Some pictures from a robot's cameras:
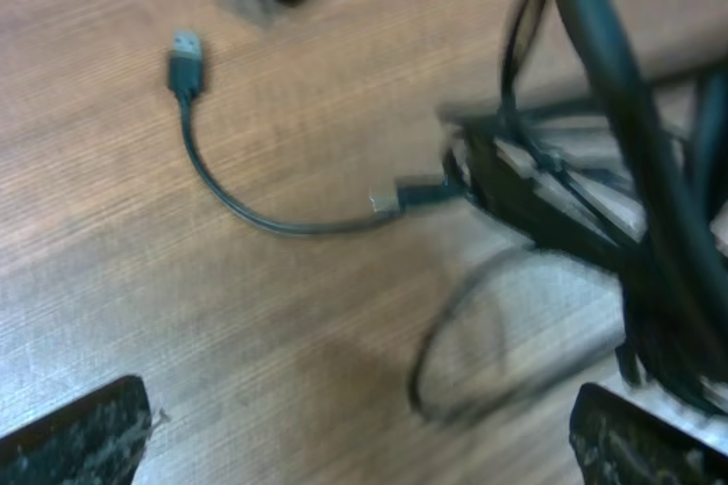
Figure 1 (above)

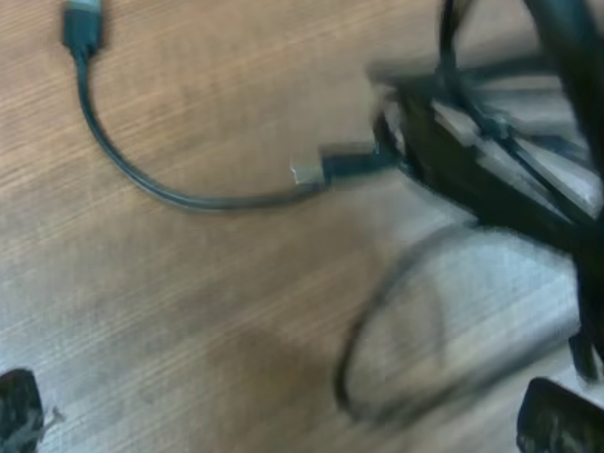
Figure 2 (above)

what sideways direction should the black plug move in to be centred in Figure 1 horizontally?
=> Right
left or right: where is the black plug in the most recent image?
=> Left
